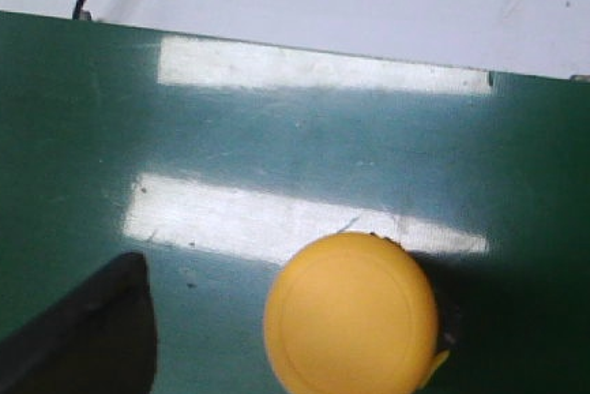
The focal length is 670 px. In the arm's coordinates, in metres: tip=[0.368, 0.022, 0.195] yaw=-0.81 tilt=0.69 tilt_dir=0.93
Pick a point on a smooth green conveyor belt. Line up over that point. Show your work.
Smooth green conveyor belt: at (101, 131)
Going straight down, the gripper lands at: (399, 304)
Error right in the picture ≈ -0.115 m
Error up in the picture ≈ 0.066 m
Picture right, in the arm's axes = (cos(yaw), sin(yaw)) = (cos(-0.81), sin(-0.81)) = (0.689, -0.724)
Picture up, in the arm's axes = (-sin(yaw), cos(yaw)) = (0.724, 0.689)
Move = error right * picture right + error up * picture up = -0.115 * (0.689, -0.724) + 0.066 * (0.724, 0.689) = (-0.031, 0.129) m
Target = tip + move = (0.368, 0.022) + (-0.031, 0.129) = (0.337, 0.151) m
Length of the move = sqrt((-0.031)^2 + 0.129^2) = 0.133 m
Already lined up (within 0.02 m)? 0.133 >= 0.02, so no
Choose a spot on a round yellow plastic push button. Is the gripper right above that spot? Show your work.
Round yellow plastic push button: at (352, 323)
Going straight down, the gripper lands at: (399, 304)
Error right in the picture ≈ -0.011 m
Error up in the picture ≈ -0.004 m
Picture right, in the arm's axes = (cos(yaw), sin(yaw)) = (cos(-0.81), sin(-0.81)) = (0.689, -0.724)
Picture up, in the arm's axes = (-sin(yaw), cos(yaw)) = (0.724, 0.689)
Move = error right * picture right + error up * picture up = -0.011 * (0.689, -0.724) + (-0.004) * (0.724, 0.689) = (-0.010, 0.005) m
Target = tip + move = (0.368, 0.022) + (-0.010, 0.005) = (0.358, 0.027) m
Length of the move = sqrt((-0.010)^2 + 0.005^2) = 0.011 m
Lined up (within 0.02 m)? 0.011 < 0.02, so yes
